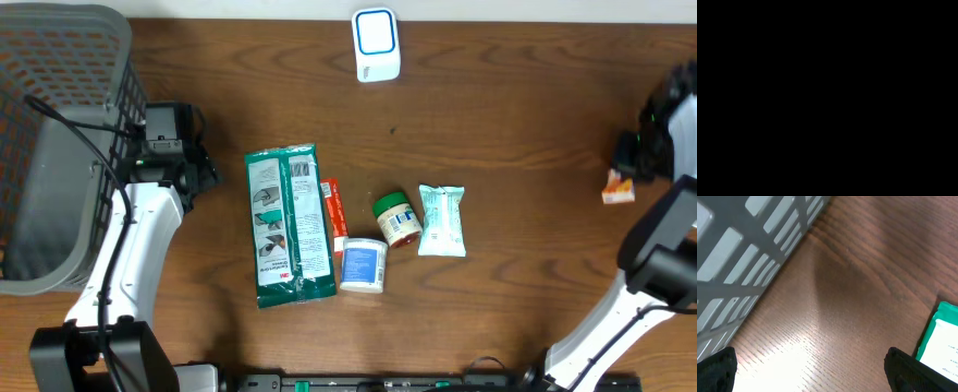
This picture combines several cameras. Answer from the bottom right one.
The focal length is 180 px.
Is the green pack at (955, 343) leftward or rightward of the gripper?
Right

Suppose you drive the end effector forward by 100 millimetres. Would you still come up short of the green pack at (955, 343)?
No

